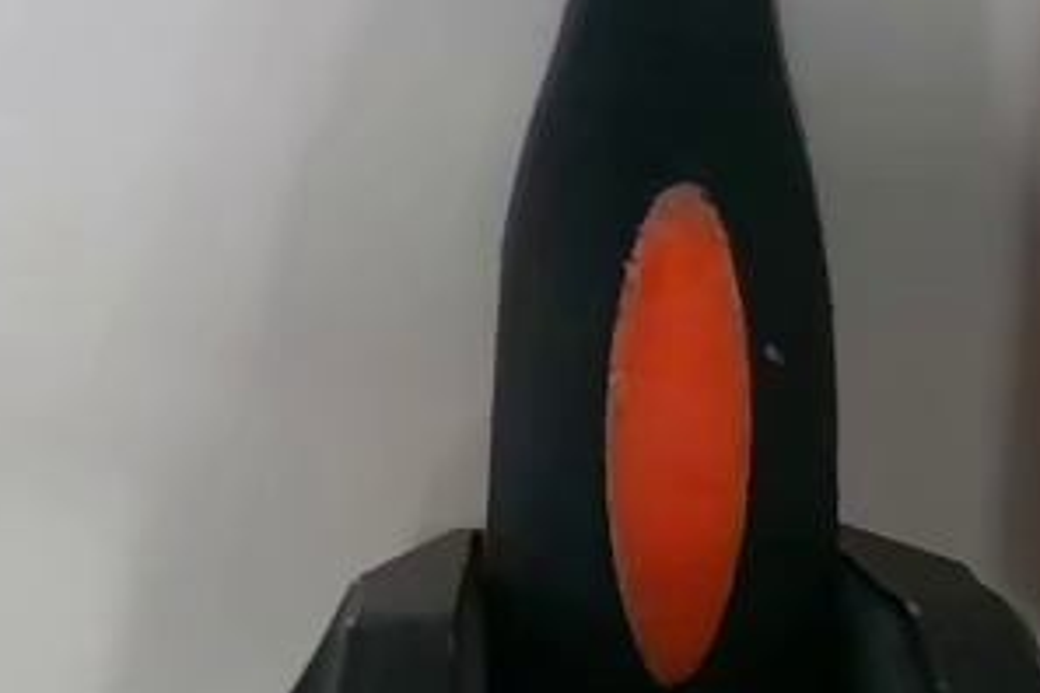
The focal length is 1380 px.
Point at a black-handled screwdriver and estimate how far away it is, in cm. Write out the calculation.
Pixel: (667, 362)
Edges: (502, 290), (828, 290)
Size in pixels = 828 − 502 = 326 px
Real size ≈ 2.1 cm
Distance = focal length × real size ÷ size in pixels = 1380 × 2.1 ÷ 326 = 8.9 cm
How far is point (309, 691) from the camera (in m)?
0.073
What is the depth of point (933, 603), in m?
0.077
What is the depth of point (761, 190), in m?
0.087
